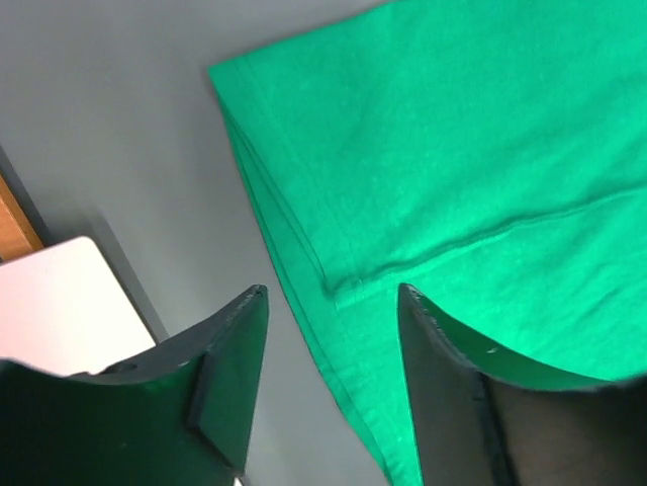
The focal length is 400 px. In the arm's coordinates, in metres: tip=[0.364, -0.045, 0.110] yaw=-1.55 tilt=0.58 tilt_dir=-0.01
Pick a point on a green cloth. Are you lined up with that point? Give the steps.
Green cloth: at (450, 147)
Where the gripper would land: (330, 233)
Gap right in the picture ≈ 0.067 m
Gap up in the picture ≈ 0.049 m
Picture right, in the arm's axes = (cos(yaw), sin(yaw)) = (cos(-1.55), sin(-1.55)) = (0.021, -1.000)
Picture up, in the arm's axes = (-sin(yaw), cos(yaw)) = (1.000, 0.021)
Move = gap right * picture right + gap up * picture up = 0.067 * (0.021, -1.000) + 0.049 * (1.000, 0.021) = (0.050, -0.066) m
Target = tip + move = (0.364, -0.045) + (0.050, -0.066) = (0.414, -0.111) m
Distance to move = sqrt(0.050^2 + (-0.066)^2) = 0.083 m
Lined up (within 0.02 m)? 0.083 >= 0.02, so no
